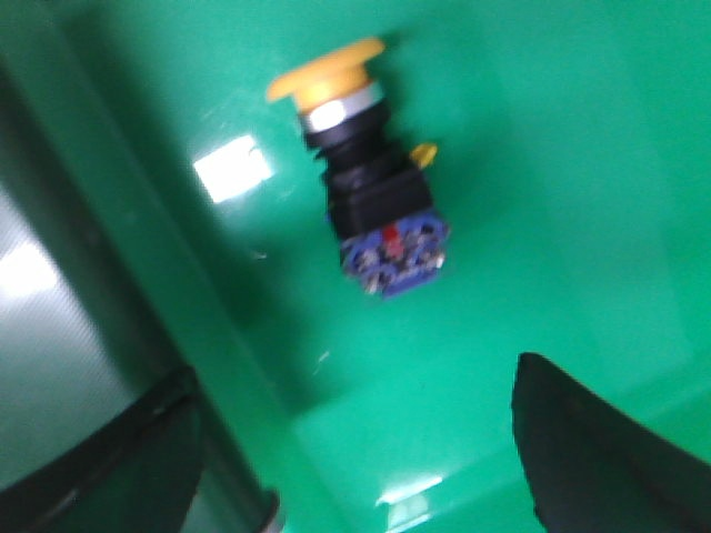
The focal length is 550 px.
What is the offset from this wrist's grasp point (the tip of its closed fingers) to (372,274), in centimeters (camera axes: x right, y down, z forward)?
(0.4, -2.5, 5.7)

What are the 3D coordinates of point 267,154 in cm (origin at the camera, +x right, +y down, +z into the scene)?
(-3.1, -3.6, 19.8)

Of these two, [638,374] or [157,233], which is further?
[638,374]

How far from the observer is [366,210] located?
0.553ft

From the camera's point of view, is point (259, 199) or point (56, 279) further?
point (259, 199)

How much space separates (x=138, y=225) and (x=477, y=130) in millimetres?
121

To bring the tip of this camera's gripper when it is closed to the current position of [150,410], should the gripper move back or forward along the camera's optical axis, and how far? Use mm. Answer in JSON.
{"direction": "back", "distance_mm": 24}

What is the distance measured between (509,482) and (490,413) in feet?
0.11

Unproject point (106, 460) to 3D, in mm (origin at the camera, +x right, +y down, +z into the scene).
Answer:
(-35, 29, 78)

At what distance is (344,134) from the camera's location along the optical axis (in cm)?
16.2

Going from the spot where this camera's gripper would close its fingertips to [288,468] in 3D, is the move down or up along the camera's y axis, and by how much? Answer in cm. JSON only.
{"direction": "down", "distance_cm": 5.1}

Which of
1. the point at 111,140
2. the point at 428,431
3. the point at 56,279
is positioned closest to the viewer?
the point at 56,279

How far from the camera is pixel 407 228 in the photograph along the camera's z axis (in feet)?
0.56

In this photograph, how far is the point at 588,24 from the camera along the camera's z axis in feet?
0.63

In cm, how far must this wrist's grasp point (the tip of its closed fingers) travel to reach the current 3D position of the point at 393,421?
11.6

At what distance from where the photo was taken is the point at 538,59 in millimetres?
194

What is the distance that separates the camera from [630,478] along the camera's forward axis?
7.1 cm

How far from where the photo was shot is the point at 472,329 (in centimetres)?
21.8

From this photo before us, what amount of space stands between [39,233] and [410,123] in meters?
0.12

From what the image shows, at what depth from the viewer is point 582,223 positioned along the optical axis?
21.0 centimetres

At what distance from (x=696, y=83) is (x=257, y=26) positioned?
15.7 centimetres

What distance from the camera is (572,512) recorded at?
0.09 metres

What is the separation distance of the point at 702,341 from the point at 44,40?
264mm

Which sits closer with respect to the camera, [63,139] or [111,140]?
[63,139]

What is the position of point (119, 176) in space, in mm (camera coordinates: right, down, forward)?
(-73, -24, 173)

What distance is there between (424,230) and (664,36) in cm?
11.3

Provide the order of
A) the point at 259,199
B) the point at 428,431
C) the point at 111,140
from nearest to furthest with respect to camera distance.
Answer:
the point at 111,140 < the point at 259,199 < the point at 428,431
